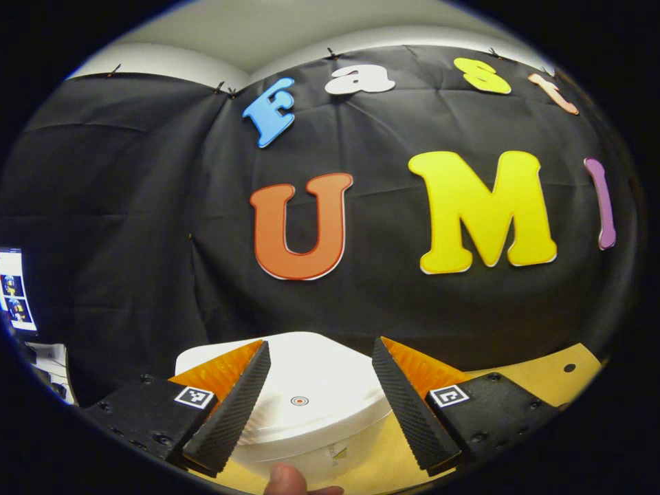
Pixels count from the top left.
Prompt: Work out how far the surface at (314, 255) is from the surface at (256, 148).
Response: About 0.464 m, straight-line.

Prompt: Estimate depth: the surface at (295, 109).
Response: It's roughly 0.588 m from the lens.

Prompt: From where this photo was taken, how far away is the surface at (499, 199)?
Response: Close to 0.355 m.

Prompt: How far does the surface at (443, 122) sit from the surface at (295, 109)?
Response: Somewhere around 0.463 m.

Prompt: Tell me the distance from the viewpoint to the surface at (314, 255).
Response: About 0.521 m from the camera.

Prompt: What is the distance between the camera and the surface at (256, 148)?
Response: 0.637 m.

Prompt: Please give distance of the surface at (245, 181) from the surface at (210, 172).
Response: They're about 0.164 m apart.

